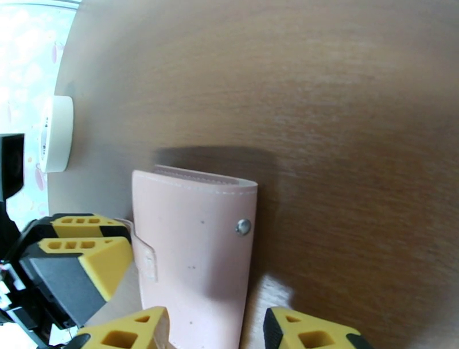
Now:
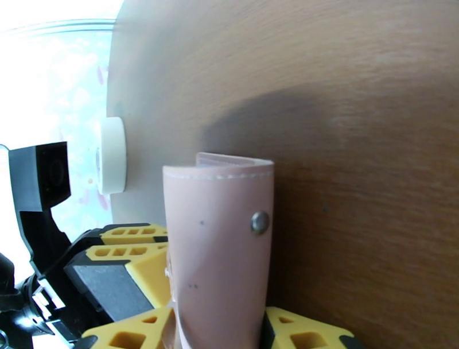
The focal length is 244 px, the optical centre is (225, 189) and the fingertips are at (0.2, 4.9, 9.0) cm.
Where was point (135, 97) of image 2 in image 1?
[90, 79]
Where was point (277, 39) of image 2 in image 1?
[243, 49]
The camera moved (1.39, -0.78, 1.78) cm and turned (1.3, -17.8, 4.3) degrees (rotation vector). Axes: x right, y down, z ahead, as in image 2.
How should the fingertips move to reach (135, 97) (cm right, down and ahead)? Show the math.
Same point in image 1: (90, 79)
Lens distortion: too large to triangulate
Depth ≈ 24.8 cm
Right of the camera ≈ -10.3 cm
Down from the camera ≈ -10.6 cm
Offset = (right, down, depth) - fingertips = (-10.3, -10.6, 24.8) - (0.2, 4.9, 9.0) = (-10.5, -15.5, 15.8) cm
Between the fingers? no
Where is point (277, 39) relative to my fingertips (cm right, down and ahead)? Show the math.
Same point in image 1: (243, 49)
Lens distortion: too large to triangulate
Depth ≈ 7.8 cm
Right of the camera ≈ 2.0 cm
Down from the camera ≈ -5.8 cm
Offset = (right, down, depth) - fingertips = (2.0, -5.8, 7.8) - (0.2, 4.9, 9.0) = (1.8, -10.7, -1.2) cm
Between the fingers? no
